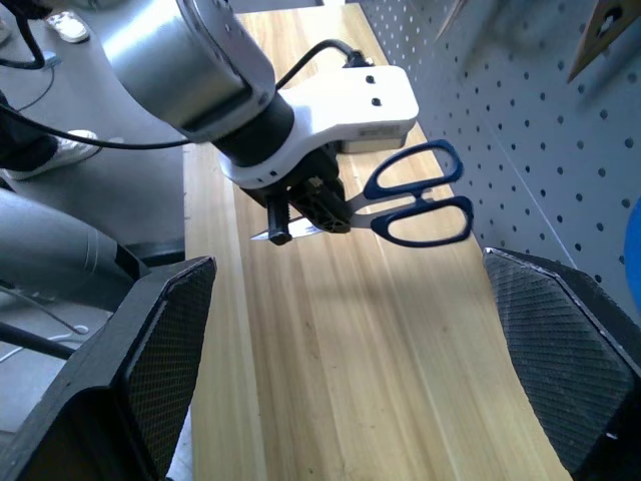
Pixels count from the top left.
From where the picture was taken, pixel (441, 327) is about 35cm away.
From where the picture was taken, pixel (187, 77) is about 18cm away.
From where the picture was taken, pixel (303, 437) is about 30cm away.
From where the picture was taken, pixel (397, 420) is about 31cm away.
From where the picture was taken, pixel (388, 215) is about 30cm away.
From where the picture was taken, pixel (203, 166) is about 45cm away.
